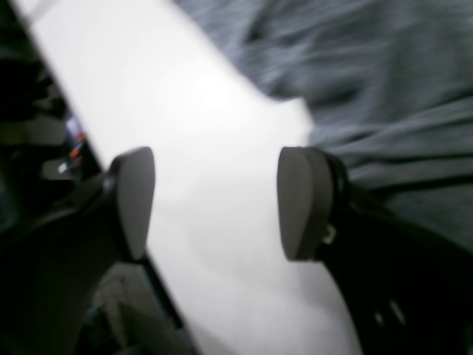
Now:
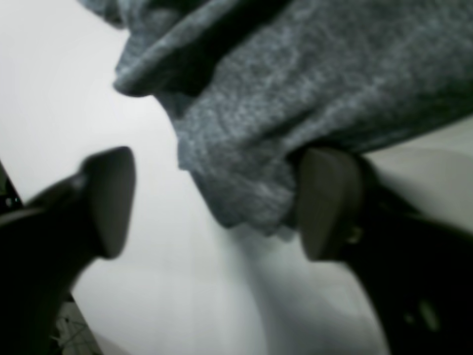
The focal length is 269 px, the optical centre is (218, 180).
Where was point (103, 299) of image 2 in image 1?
[226, 298]
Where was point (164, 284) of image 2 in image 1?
[299, 310]
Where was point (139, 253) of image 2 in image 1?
[280, 280]
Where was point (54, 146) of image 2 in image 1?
[210, 173]
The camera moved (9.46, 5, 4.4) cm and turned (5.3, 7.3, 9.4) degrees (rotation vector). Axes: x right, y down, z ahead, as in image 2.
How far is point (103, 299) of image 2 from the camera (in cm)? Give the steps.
In image 1: (226, 298)
Lens distortion: small
Without the rotation = (226, 298) rotated by (-5.3, -7.3, -9.4) degrees = (214, 329)
Parallax in x = 214 − 103 = 111 px
Pixels from centre = 214 − 218 = -4 px
Depth = (focal length × move right − pixels from centre × move ahead) / parallax = (269 × 9.46 − (-4) × 4.4) / 111 = (2544.74 − (-17.6)) / 111 = 2562.34 / 111 = 23.1 cm
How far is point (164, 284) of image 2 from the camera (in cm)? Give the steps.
In image 1: (299, 310)
Lens distortion: small
Without the rotation = (299, 310) rotated by (-5.3, -7.3, -9.4) degrees = (288, 324)
Parallax in x = 288 − 164 = 124 px
Pixels from centre = 288 − 218 = 70 px
Depth = (focal length × move right − pixels from centre × move ahead) / parallax = (269 × 9.46 − 70 × 4.4) / 124 = (2544.74 − 308) / 124 = 2236.74 / 124 = 18.0 cm
